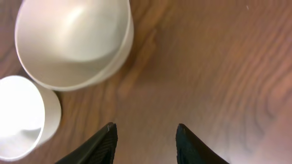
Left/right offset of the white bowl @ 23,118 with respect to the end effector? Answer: Left by 218 mm
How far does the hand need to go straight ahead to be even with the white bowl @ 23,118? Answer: 137 mm
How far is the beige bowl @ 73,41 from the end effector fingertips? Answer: 227 mm
